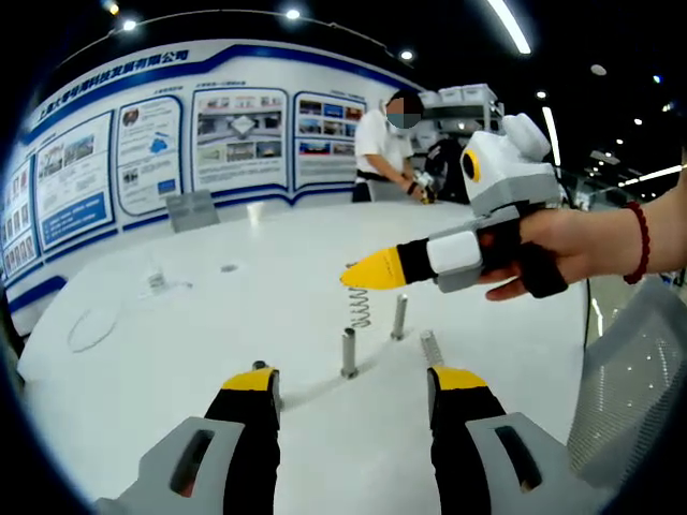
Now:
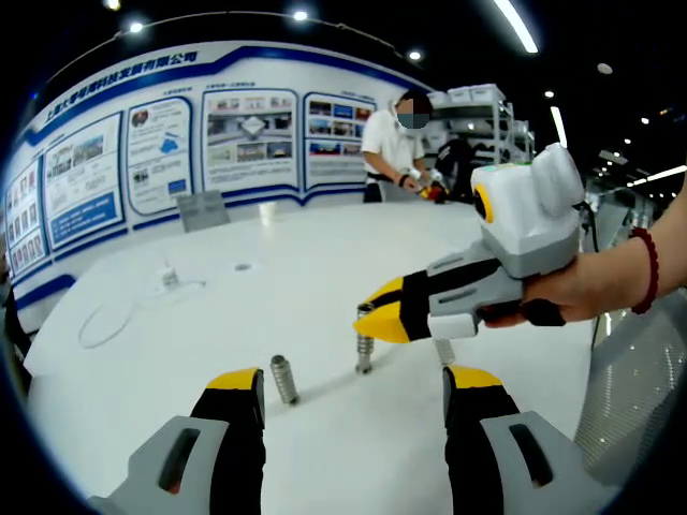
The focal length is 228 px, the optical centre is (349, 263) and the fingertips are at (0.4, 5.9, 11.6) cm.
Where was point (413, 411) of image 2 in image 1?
[400, 412]
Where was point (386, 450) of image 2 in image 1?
[372, 453]
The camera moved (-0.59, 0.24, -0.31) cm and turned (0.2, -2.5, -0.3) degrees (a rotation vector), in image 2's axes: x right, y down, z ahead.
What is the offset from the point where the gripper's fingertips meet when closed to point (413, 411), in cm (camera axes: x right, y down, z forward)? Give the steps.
Same point in image 1: (400, 412)
Lens distortion: too large to triangulate
Estimated depth: about 16.6 cm
Right of the camera: about 5.7 cm
Down from the camera: about 13.2 cm
Offset = (right, down, depth) - fingertips = (5.7, 13.2, 16.6) - (0.4, 5.9, 11.6) = (5.3, 7.3, 5.0) cm
Is that point where the fingertips would close? no
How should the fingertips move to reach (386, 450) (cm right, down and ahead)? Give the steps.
Same point in image 1: (372, 453)
Lens distortion: too large to triangulate
Estimated depth: about 13.3 cm
Right of the camera: about 2.9 cm
Down from the camera: about 14.8 cm
Offset = (right, down, depth) - fingertips = (2.9, 14.8, 13.3) - (0.4, 5.9, 11.6) = (2.5, 8.9, 1.7) cm
Is that point where the fingertips would close? no
